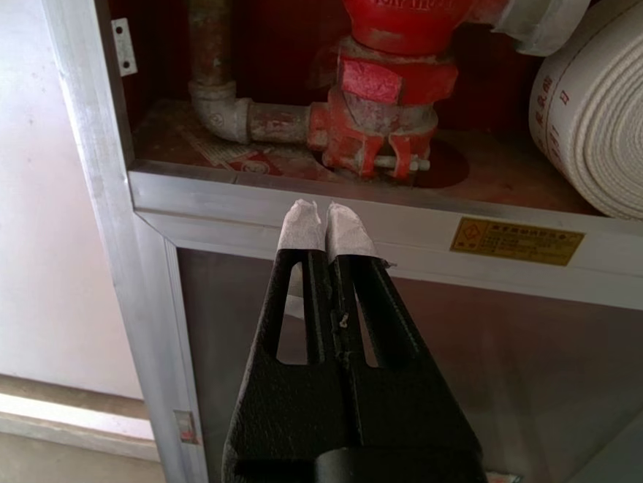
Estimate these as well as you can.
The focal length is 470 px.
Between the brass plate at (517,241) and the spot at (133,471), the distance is 1114 mm.
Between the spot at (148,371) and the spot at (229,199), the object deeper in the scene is the spot at (148,371).
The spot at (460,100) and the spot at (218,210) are 270 mm apart.
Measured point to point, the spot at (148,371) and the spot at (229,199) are 293 mm apart.
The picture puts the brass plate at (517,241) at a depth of 386 mm.
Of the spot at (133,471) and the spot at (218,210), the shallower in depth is the spot at (218,210).
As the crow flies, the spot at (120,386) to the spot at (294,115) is 849 mm.
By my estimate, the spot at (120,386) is 1018 mm from the camera.
